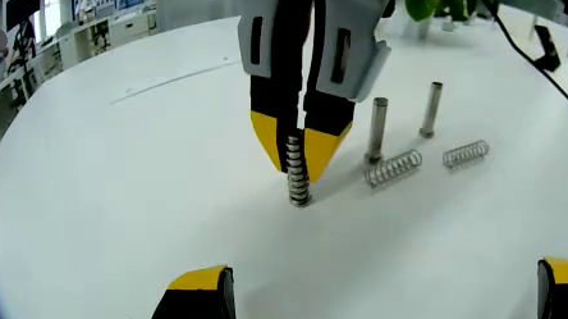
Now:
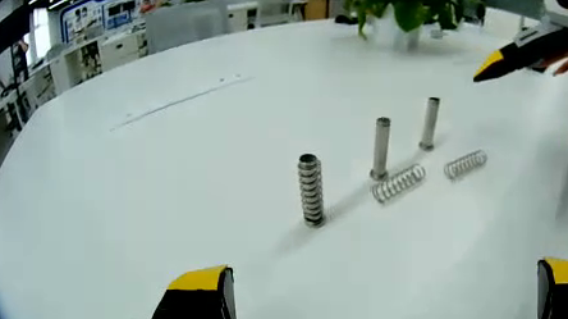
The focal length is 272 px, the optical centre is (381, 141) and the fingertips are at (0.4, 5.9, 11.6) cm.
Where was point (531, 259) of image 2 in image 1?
[530, 257]
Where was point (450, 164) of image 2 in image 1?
[450, 152]
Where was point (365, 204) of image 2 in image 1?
[355, 187]
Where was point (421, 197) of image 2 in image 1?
[416, 184]
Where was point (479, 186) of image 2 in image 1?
[478, 177]
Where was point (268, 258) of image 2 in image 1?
[251, 237]
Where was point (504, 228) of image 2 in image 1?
[502, 222]
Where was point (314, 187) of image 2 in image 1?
[300, 165]
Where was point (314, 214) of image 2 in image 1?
[299, 193]
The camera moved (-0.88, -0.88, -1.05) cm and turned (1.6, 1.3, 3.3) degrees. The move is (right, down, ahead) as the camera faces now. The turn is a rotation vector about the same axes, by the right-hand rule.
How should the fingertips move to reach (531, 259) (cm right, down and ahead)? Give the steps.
Same point in image 1: (530, 257)
Lens distortion: too large to triangulate
Depth ≈ 17.7 cm
Right of the camera ≈ 11.9 cm
Down from the camera ≈ 9.3 cm
Offset = (right, down, depth) - fingertips = (11.9, 9.3, 17.7) - (0.4, 5.9, 11.6) = (11.5, 3.4, 6.1) cm
Would closing now pinch that exact spot? no
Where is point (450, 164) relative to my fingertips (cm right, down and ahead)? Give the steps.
Same point in image 1: (450, 152)
Lens distortion: small
Corrected for the turn = (450, 152) rotated by (-1.6, -1.3, -3.3) degrees = (444, 156)
Shift in y = 156 - 164 = -8 px, too small to triangulate
Depth ≈ 26.2 cm
Right of the camera ≈ 6.8 cm
Down from the camera ≈ 2.2 cm
Offset = (right, down, depth) - fingertips = (6.8, 2.2, 26.2) - (0.4, 5.9, 11.6) = (6.4, -3.7, 14.6) cm
Would closing now pinch that exact spot? no
